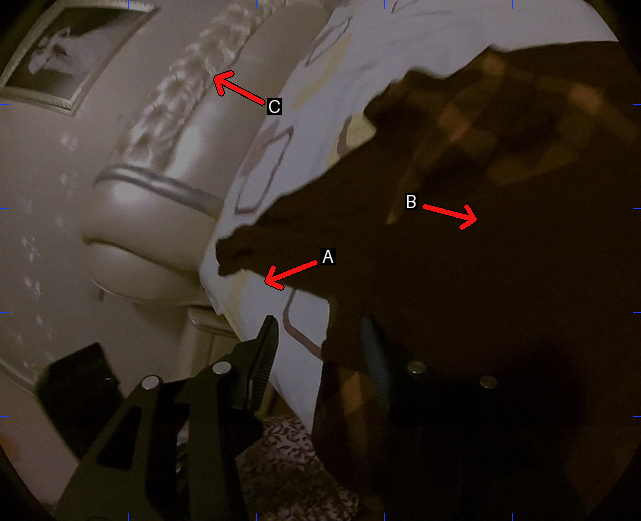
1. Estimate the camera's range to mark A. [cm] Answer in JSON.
{"value_cm": 28.0}
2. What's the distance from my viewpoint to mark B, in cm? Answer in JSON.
{"value_cm": 10.0}
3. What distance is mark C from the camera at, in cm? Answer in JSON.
{"value_cm": 72.0}
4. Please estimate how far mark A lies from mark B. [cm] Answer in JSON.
{"value_cm": 23.0}
